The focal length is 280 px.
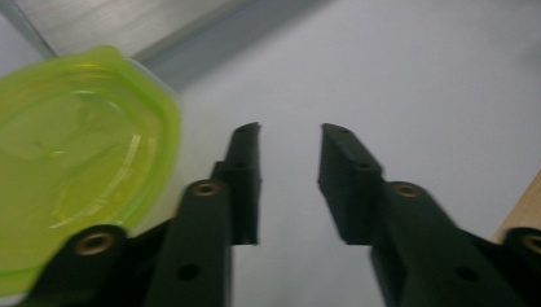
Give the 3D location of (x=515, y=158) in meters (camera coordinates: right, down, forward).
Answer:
(0.164, 0.003, 0.185)

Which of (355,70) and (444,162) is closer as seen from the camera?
(444,162)

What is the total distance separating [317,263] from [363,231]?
7.7cm

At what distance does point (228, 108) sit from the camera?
200 mm

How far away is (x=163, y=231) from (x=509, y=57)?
0.940 ft

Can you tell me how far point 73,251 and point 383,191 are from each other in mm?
76

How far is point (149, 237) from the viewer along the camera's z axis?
0.07m

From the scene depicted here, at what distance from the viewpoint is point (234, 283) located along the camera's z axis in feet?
0.49

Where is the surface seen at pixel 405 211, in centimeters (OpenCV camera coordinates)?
(3.3, 1.4, 6.8)

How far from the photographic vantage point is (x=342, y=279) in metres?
0.15

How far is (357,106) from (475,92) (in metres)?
0.09

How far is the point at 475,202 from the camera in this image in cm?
17.1

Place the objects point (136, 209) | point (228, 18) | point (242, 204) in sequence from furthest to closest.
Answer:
point (228, 18) → point (136, 209) → point (242, 204)

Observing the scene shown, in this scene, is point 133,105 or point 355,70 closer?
point 133,105

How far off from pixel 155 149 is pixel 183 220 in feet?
0.21

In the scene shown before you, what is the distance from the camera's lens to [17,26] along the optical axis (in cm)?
23.6

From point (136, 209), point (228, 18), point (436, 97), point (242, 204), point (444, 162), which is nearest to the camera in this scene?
point (242, 204)

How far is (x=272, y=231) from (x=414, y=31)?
206 millimetres

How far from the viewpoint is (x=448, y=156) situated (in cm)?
18.5

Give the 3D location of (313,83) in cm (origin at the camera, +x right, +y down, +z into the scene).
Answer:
(3.3, -5.3, 21.1)

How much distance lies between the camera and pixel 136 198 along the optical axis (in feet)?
0.36

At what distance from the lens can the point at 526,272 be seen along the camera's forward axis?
5.8cm

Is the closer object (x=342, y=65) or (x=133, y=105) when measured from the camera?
(x=133, y=105)
